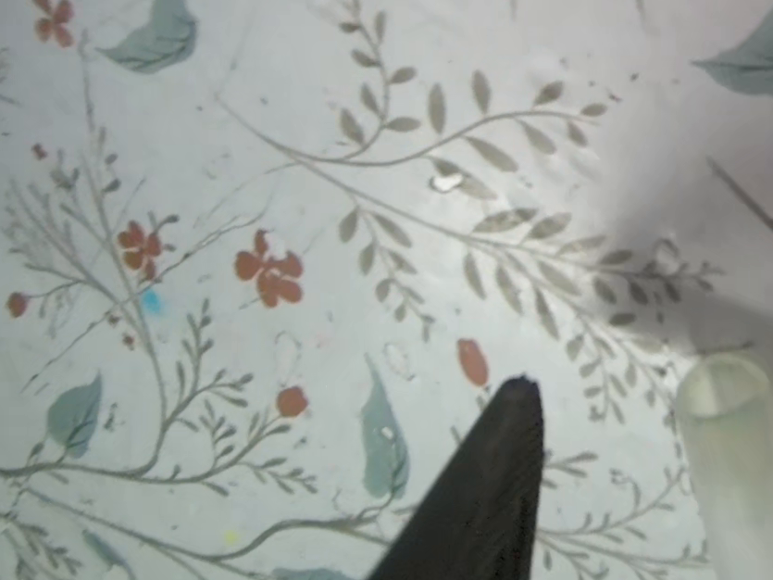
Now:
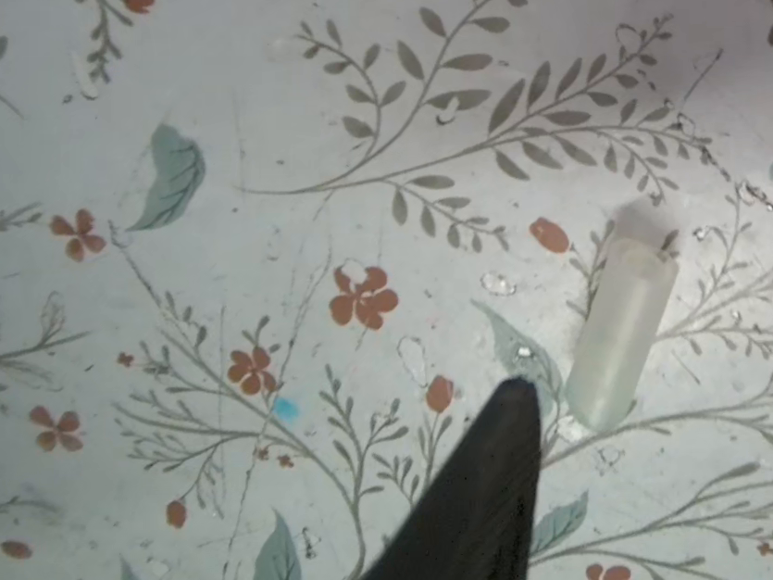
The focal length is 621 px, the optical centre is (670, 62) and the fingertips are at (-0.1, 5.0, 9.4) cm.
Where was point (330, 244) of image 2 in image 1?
[268, 205]
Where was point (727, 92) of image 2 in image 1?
[729, 381]
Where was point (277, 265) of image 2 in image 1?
[210, 183]
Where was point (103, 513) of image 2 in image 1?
out of view
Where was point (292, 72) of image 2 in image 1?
[319, 31]
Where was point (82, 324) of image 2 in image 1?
[19, 94]
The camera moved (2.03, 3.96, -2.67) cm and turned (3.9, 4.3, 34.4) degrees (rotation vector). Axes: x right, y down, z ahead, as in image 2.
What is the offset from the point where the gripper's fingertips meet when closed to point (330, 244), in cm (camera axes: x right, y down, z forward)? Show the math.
In image 1: (268, 205)
Lens distortion: small
With the camera's turn undone = (268, 205) rotated by (-3.9, -4.3, -34.4) degrees = (367, 490)
Shift in y = 490 − 244 = 246 px
Pixels from centre = 490 − 62 = 428 px
Depth = (focal length × move down − pixels from centre × move ahead) ÷ shift = (621 × 3.96 − 428 × (-2.67)) ÷ 246 = (2459.16 − (-1142.76)) ÷ 246 = 3601.92 ÷ 246 = 14.6 cm
Right of the camera ≈ -8.0 cm
Down from the camera ≈ 4.0 cm
From the fingertips = (right, down, depth) − fingertips = (-8.0, 4.0, 14.6) − (-0.1, 5.0, 9.4) = (-7.9, -1.0, 5.2) cm
If I closed now, would that point be between the fingertips? no
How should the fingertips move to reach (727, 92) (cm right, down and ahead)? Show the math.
In image 1: (729, 381)
Lens distortion: small
With the camera's turn undone = (729, 381) rotated by (-3.9, -4.3, -34.4) degrees = (871, 350)
Shift in y = 350 − 92 = 258 px
Pixels from centre = 350 − 62 = 288 px
Depth = (focal length × move down − pixels from centre × move ahead) ÷ shift = (621 × 3.96 − 288 × (-2.67)) ÷ 258 = (2459.16 − (-768.96)) ÷ 258 = 3228.12 ÷ 258 = 12.5 cm
Right of the camera = (x − centre x) × depth ÷ focal length = (727 − 670) × 12.5 ÷ 621 = 1.1 cm
Down from the camera = (y − centre y) × depth ÷ focal length = (92 − 62) × 12.5 ÷ 621 = 0.6 cm
From the fingertips = (right, down, depth) − fingertips = (1.1, 0.6, 12.5) − (-0.1, 5.0, 9.4) = (1.2, -4.4, 3.1) cm
If I closed now, would that point be between the fingertips? no
